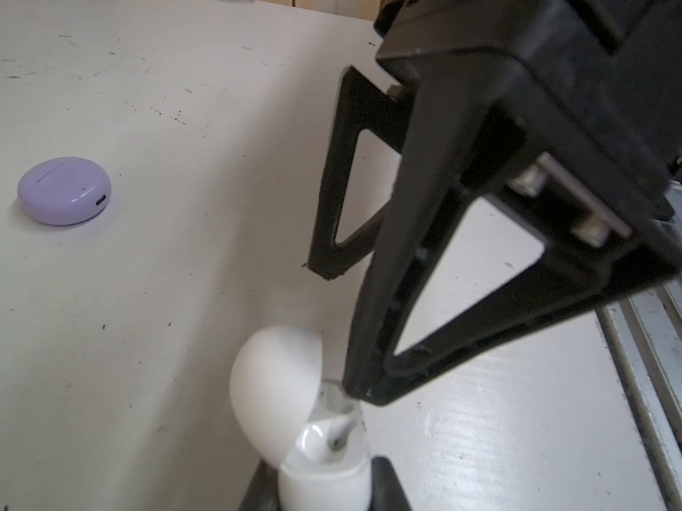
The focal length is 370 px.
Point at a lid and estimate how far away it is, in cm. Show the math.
Pixel: (277, 368)
Edge pixels: (231, 371), (312, 408)
Size in pixels = √((312 − 231)² + (408 − 371)²) = 89 px
Physical size ≈ 2.2 cm
Distance from the camera = focal length × physical size / size in pixels = 370 × 2.2 / 89 = 9.1 cm
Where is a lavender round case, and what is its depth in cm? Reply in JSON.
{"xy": [65, 190], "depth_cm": 22.1}
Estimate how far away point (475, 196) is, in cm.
6.8
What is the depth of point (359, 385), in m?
0.101
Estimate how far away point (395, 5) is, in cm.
12.3
